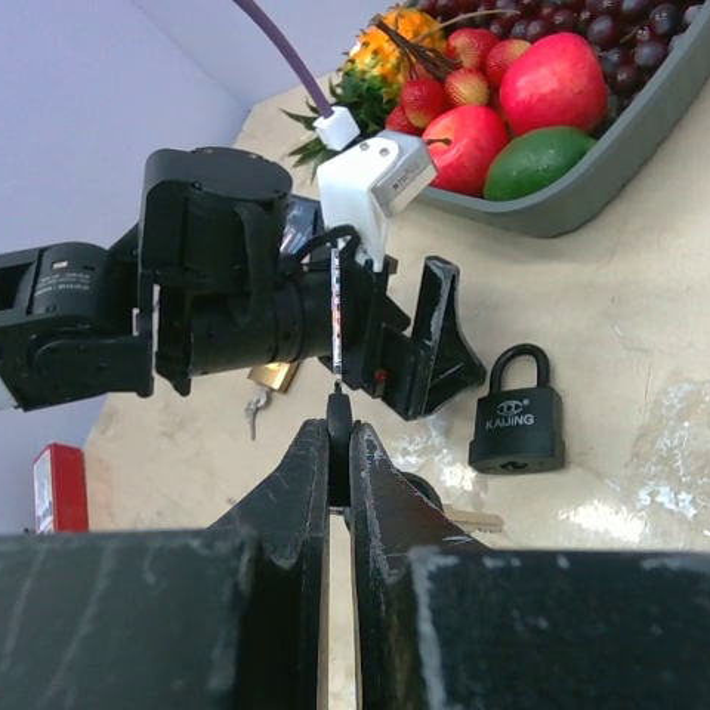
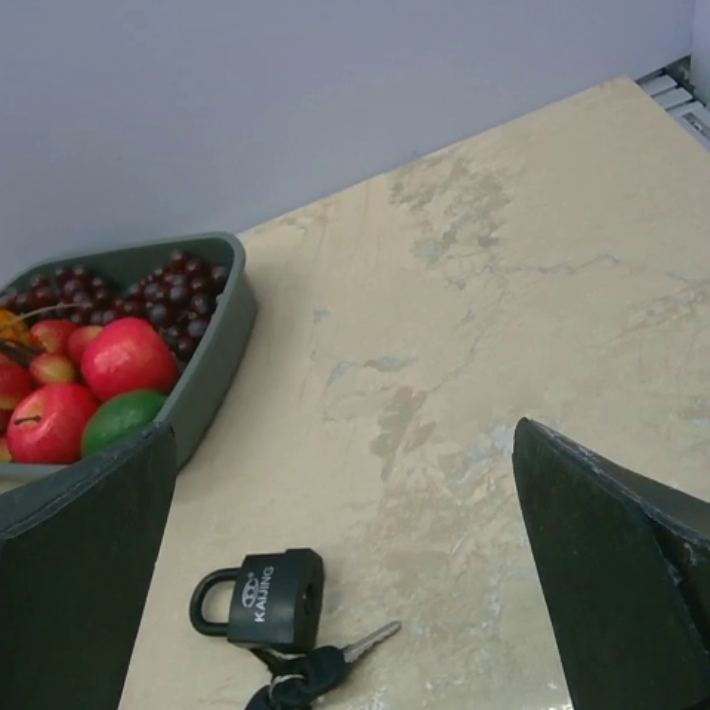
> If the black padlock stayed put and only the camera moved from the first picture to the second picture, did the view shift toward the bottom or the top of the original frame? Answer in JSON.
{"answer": "the top"}
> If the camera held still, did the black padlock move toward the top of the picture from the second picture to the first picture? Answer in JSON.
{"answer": "yes"}
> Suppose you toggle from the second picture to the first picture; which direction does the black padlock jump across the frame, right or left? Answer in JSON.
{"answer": "right"}
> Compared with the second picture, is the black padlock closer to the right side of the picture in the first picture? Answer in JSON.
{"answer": "yes"}
